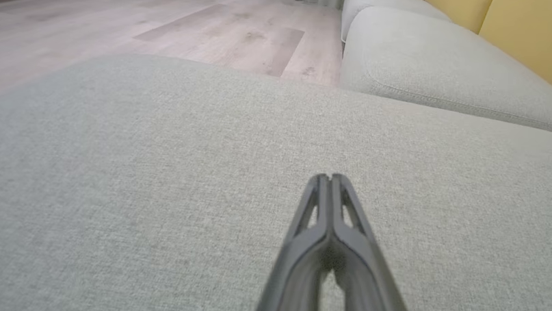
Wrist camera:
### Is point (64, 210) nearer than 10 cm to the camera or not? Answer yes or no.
No

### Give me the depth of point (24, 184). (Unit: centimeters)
23.2 cm

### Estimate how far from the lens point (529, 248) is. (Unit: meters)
0.210 m

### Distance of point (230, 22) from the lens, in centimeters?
218.0 cm

